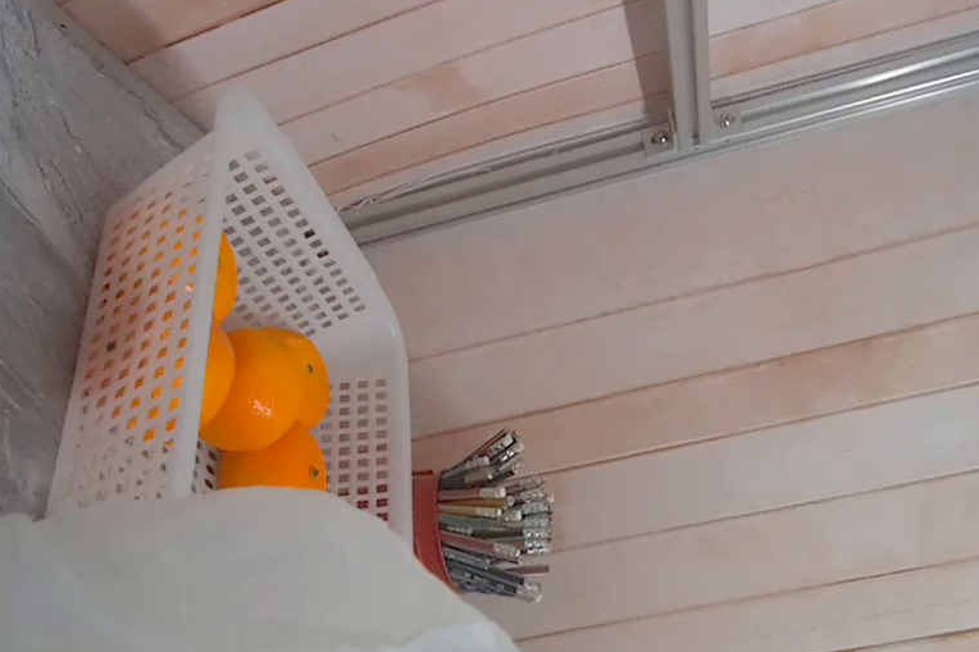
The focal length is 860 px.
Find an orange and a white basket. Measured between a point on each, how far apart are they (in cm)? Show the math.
Orange: at (292, 460), depth ≈ 54.8 cm
White basket: at (164, 332), depth ≈ 41.3 cm
Offset in the image plane ≈ 7.3 cm
Depth offset = 54.8 − 41.3 = 13.5 cm
Total distance = √(offset in the image plane² + depth offset²) = √(7.3² + 13.5²) = 15.3 cm
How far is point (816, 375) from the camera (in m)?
0.745
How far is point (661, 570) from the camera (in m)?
0.743
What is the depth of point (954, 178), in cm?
74.9
